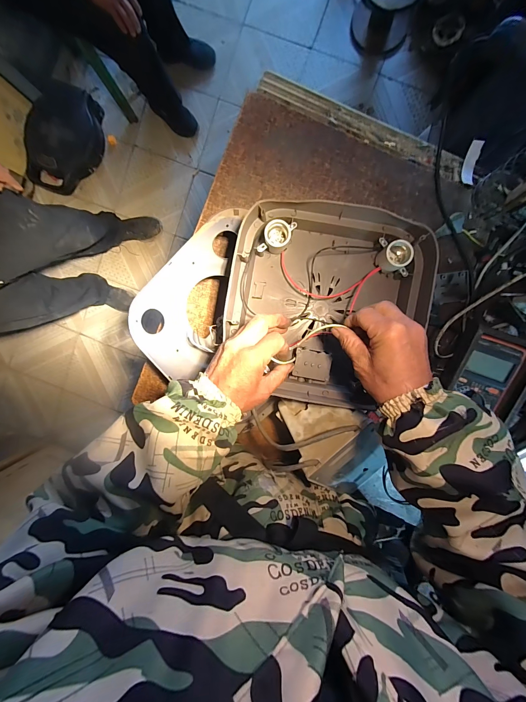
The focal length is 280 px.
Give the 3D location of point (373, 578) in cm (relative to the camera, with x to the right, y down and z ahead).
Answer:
(9.2, 19.0, 23.8)

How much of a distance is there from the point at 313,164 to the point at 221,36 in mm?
1251

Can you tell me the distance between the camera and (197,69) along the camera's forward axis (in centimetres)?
117.8

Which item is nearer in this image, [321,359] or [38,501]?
[38,501]

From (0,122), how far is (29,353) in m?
0.890

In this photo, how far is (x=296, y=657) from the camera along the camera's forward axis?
0.539 ft

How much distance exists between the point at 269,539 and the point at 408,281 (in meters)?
0.386

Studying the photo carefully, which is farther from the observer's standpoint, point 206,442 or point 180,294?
point 180,294

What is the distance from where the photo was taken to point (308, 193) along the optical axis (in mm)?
485

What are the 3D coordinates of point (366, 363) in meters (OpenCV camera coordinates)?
(0.110, 0.013, 0.301)

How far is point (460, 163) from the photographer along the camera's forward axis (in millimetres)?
483

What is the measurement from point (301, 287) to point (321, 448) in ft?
0.760

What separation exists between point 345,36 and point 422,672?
183.1 cm

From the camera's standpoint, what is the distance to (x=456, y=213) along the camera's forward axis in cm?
47.8

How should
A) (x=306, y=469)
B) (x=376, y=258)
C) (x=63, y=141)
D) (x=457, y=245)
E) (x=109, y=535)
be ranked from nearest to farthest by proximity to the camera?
(x=109, y=535) → (x=306, y=469) → (x=376, y=258) → (x=457, y=245) → (x=63, y=141)

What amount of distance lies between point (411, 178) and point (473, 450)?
1.465 ft

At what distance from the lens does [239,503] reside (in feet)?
1.224

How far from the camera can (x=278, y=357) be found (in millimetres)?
355

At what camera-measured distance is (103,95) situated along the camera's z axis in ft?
3.918

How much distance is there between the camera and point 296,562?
0.770 feet

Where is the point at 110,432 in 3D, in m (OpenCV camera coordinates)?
(-0.175, 0.093, 0.326)

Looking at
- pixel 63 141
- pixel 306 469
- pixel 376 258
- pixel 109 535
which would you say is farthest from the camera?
pixel 63 141

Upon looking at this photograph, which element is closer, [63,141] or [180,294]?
[180,294]
